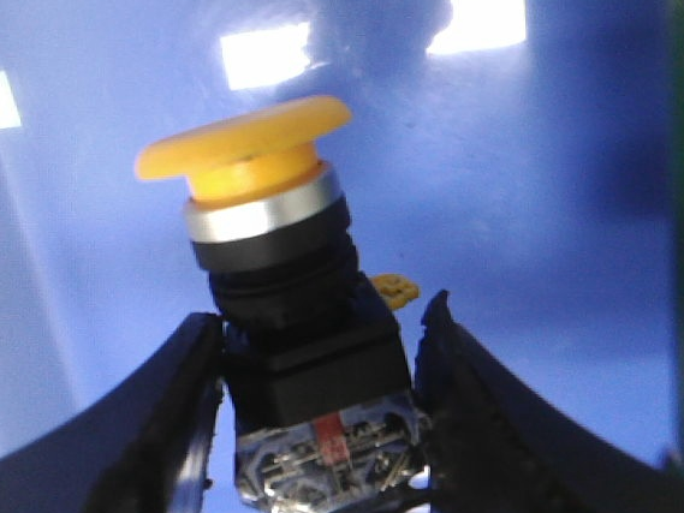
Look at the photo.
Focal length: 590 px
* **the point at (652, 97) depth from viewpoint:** 155 mm
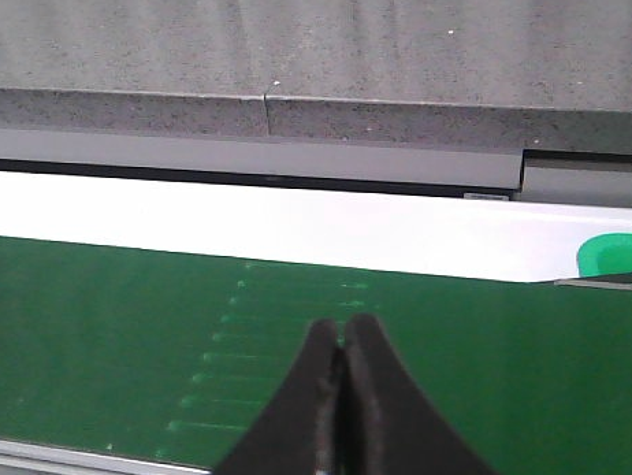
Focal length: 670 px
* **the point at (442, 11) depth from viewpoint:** 727 mm
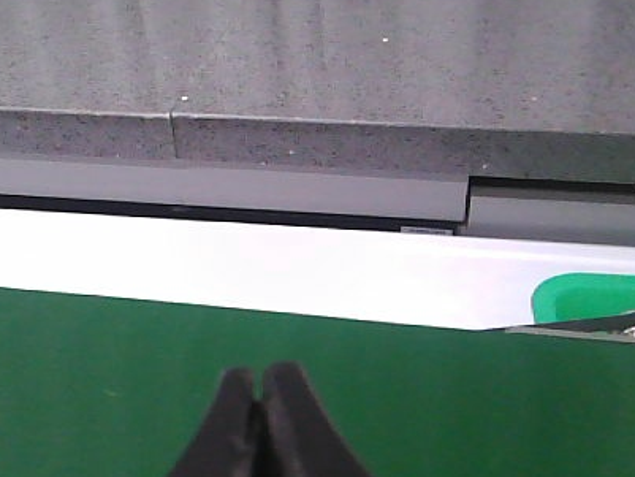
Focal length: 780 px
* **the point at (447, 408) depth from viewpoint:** 369 mm
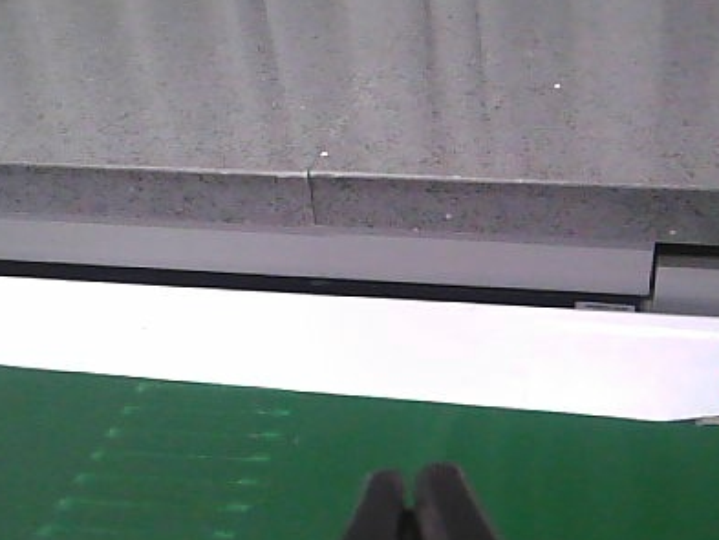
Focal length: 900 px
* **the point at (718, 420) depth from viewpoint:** 396 mm
